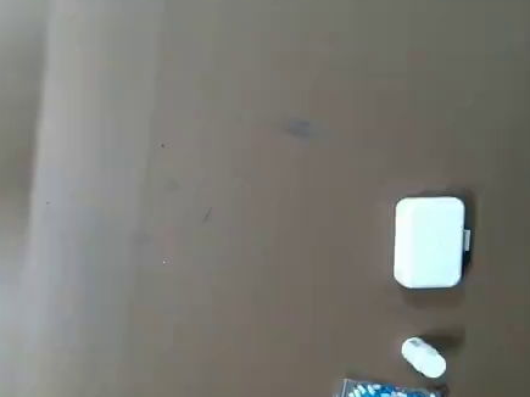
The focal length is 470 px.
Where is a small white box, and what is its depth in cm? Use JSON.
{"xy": [433, 239], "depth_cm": 55.2}
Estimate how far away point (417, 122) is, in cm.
56.6
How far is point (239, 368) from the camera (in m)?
0.61
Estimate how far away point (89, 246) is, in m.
0.58
